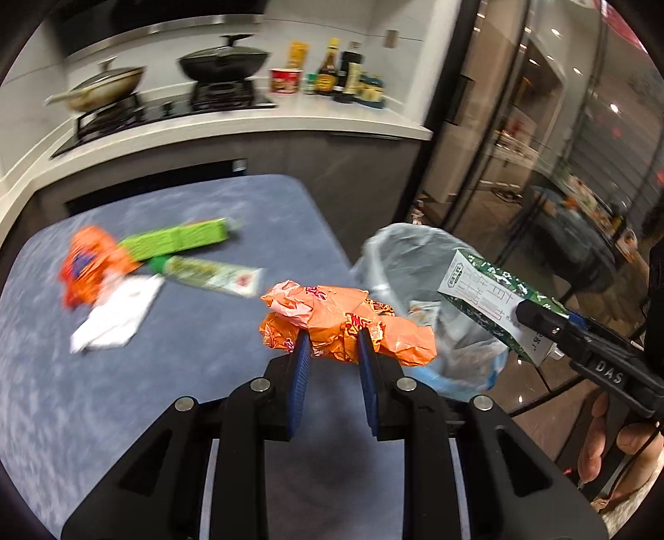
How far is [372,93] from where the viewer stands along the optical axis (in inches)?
33.36

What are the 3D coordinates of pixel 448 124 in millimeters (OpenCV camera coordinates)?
(448, -561, 800)

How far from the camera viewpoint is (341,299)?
12.8 cm

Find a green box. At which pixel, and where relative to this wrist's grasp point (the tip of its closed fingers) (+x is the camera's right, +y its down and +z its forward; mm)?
[179,239], offset (-186, -72, 138)

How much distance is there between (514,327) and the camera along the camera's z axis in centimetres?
15.7

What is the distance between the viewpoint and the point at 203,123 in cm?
48.8

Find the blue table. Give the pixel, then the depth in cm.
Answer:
(165, 374), 19.1 cm

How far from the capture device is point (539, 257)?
1.906 metres

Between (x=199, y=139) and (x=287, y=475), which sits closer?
(x=287, y=475)

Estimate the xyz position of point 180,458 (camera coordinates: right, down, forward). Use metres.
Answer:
(-0.039, 0.048, 0.043)

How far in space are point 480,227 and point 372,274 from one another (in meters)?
2.318

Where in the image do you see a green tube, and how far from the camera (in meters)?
(207, 273), 0.266 meters

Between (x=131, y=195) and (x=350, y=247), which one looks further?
(x=350, y=247)

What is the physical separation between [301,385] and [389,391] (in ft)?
0.112

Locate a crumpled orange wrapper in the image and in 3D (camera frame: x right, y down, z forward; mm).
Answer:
[344, 320], at (5, 24, 119)

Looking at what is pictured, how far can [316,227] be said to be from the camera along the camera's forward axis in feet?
1.230

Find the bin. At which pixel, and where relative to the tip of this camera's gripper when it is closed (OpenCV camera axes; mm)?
(415, 258), offset (152, -56, 321)

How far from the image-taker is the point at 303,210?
39.8cm

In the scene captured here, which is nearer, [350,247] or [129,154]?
[129,154]

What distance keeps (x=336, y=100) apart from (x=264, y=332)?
97.7 centimetres

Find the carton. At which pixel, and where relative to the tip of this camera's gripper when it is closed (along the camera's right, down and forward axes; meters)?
(493, 303), offset (0.130, -0.008, 0.044)

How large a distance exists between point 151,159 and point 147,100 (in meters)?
0.569

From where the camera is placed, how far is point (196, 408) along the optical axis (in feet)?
0.209
